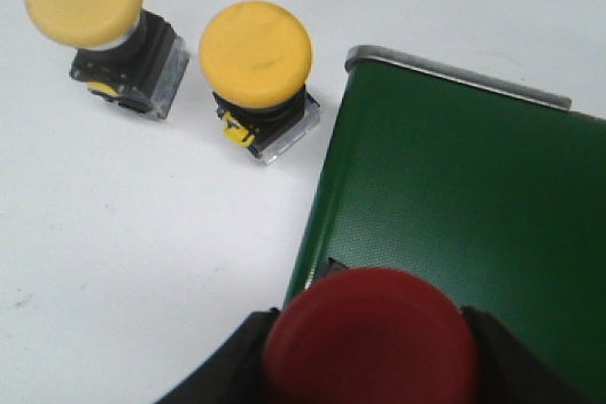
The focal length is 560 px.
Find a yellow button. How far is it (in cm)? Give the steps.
Location: (254, 46)
Edges: (200, 55), (311, 55)
Apparent size = 311 - 200 = 111 px
Real size ≈ 3.7 cm
Distance = focal length · real size / apparent size = 560 · 3.7 / 111 = 18.7 cm
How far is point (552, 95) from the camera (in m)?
0.20
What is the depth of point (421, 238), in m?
0.19
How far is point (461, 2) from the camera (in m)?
0.28
